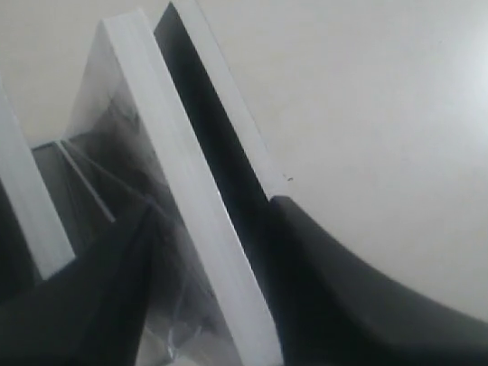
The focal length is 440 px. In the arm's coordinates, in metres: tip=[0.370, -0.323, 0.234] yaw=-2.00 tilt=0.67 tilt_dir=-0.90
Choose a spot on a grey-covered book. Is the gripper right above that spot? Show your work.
Grey-covered book: pixel (184, 206)
Where the gripper would land: (164, 245)
Offset right in the image ≈ 0.004 m
Offset up in the image ≈ 0.014 m
Image right, in the arm's axes = (cos(yaw), sin(yaw)) = (cos(-2.00), sin(-2.00)) = (-0.416, -0.909)
Image up, in the arm's axes = (-sin(yaw), cos(yaw)) = (0.909, -0.416)
Move = offset right × image right + offset up × image up = 0.004 × (-0.416, -0.909) + 0.014 × (0.909, -0.416) = (0.011, -0.009) m
Target = tip + move = (0.370, -0.323) + (0.011, -0.009) = (0.381, -0.332) m
Distance to move = √(0.011² + (-0.009)²) = 0.014 m
Lined up (within 0.02 m)? 0.014 < 0.02, so yes
